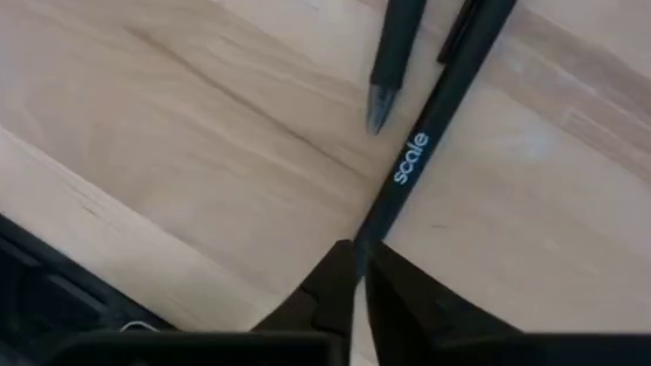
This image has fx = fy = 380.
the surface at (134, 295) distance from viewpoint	7 inches
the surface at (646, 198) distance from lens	5 inches
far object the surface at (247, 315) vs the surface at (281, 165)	The surface at (247, 315)
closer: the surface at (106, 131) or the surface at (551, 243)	The surface at (551, 243)
